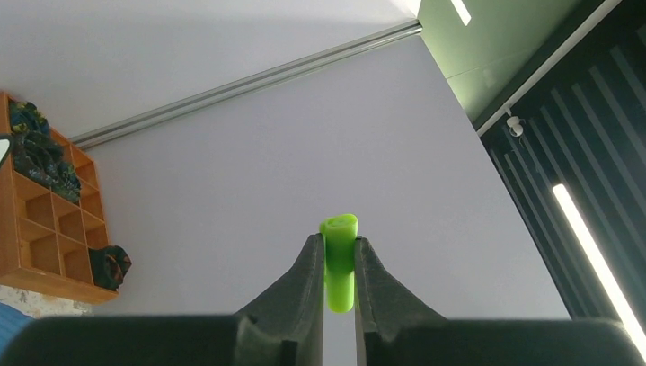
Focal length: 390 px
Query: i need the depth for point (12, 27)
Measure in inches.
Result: Depth: 24.7 in.
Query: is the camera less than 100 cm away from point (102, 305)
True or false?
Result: True.
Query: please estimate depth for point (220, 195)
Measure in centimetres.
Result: The camera is 92.5 cm from point (220, 195).
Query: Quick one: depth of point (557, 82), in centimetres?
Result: It's 204.9 cm away.
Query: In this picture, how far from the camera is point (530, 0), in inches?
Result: 58.8 in from the camera.
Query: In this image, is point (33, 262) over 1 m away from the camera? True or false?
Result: False.
